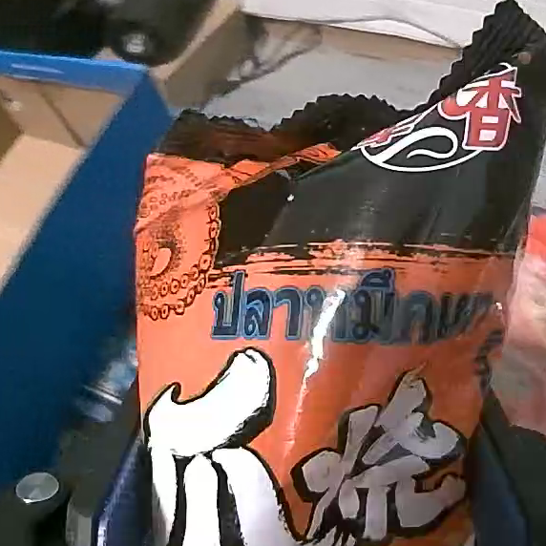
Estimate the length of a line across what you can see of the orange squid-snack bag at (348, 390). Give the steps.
Physical size ≈ 5.6 cm
Edges: (136, 387), (487, 393)
Apparent size = √((487 − 136)² + (393 − 387)²) = 351 px
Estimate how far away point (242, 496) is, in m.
0.077
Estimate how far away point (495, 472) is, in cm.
8.2
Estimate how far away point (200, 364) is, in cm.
8.4
